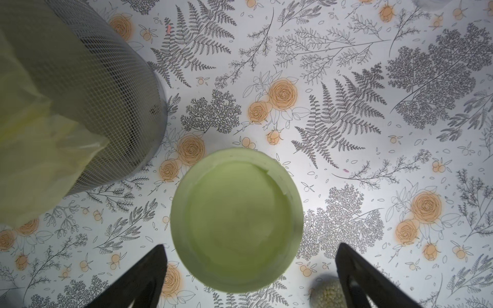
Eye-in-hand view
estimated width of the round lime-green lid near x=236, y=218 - 0.079 meters
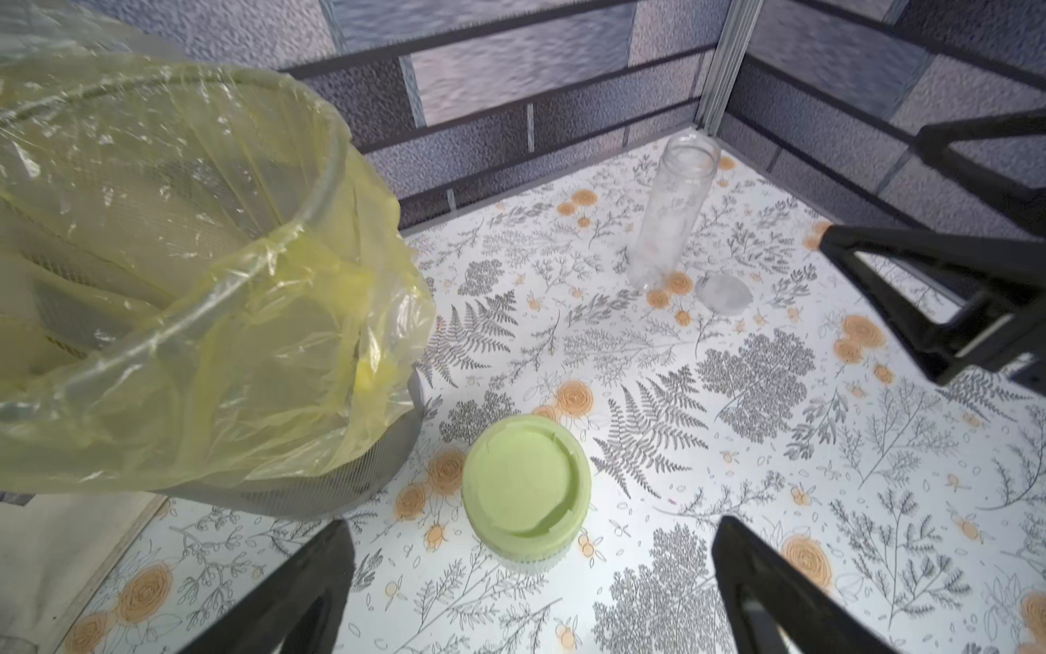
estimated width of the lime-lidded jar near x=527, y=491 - 0.078 meters
